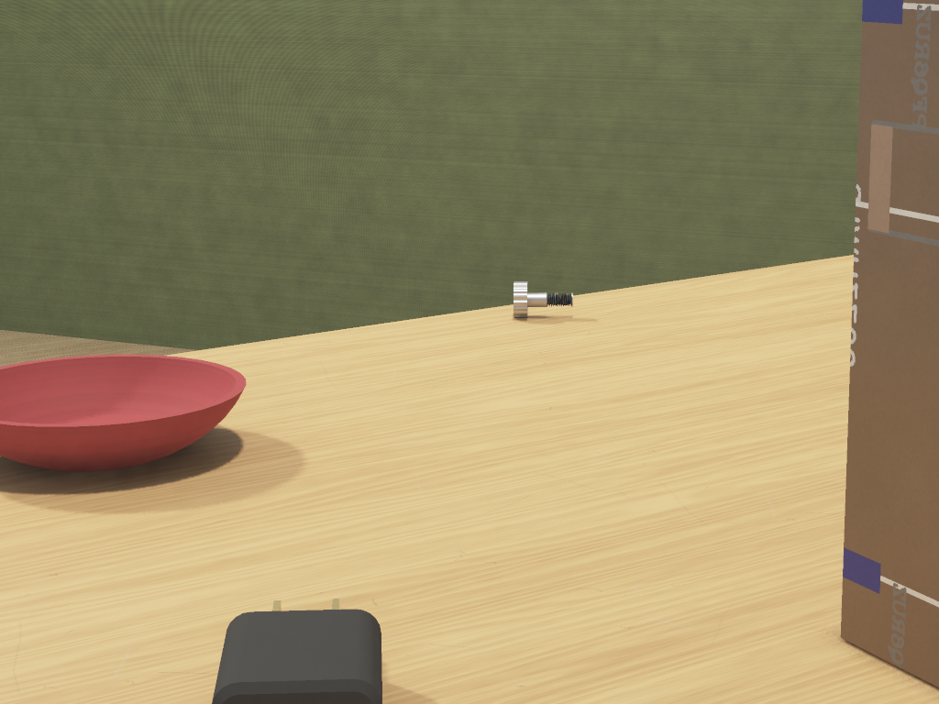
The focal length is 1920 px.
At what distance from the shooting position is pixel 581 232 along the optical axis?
14.099 ft

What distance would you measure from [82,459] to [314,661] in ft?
0.63

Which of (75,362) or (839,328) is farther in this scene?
(839,328)

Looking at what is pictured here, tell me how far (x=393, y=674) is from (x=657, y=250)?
12.653 feet

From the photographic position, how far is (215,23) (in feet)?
15.10

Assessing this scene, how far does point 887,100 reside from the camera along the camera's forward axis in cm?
38.8

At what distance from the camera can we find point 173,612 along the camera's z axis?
443 millimetres

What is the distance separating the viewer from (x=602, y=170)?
424.6cm

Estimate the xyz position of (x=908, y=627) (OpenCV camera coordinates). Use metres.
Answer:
(0.091, 0.057, 0.400)

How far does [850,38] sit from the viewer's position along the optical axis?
155.42 inches

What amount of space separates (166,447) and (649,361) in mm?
207

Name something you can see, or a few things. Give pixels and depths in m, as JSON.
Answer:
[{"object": "bolt", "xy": [535, 300], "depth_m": 0.763}]

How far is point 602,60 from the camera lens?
13.759 feet

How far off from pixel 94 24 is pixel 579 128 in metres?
1.31

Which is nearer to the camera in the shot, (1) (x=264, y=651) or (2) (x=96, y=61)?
(1) (x=264, y=651)

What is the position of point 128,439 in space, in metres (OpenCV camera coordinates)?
(-0.095, 0.024, 0.537)

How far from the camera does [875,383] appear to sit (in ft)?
1.32

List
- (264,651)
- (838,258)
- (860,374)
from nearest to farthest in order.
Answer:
(264,651) → (860,374) → (838,258)
